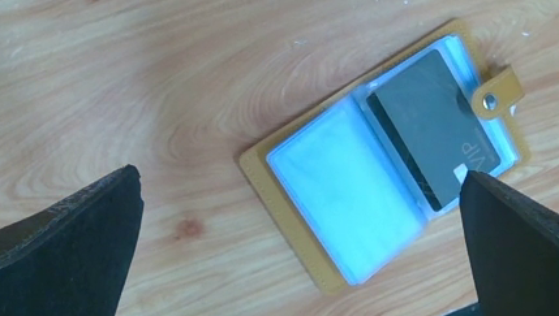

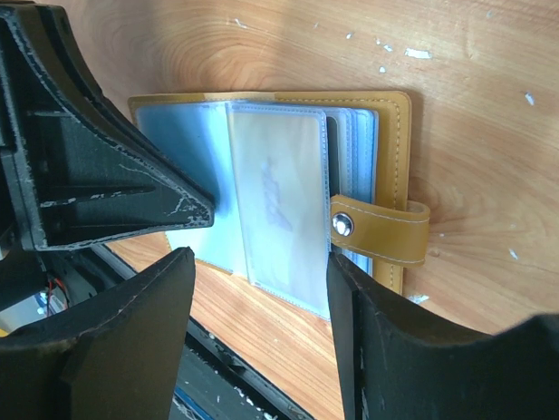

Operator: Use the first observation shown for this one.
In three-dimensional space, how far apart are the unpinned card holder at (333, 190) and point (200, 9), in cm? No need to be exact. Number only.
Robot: 13
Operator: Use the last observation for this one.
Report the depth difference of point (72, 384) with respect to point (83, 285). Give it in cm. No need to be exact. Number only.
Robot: -29
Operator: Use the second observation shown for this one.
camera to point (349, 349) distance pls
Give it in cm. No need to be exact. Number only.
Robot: 10
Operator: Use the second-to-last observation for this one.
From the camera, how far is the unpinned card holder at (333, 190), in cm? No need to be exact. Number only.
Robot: 32
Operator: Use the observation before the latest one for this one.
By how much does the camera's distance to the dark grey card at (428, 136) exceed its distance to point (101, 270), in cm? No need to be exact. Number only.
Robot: 21
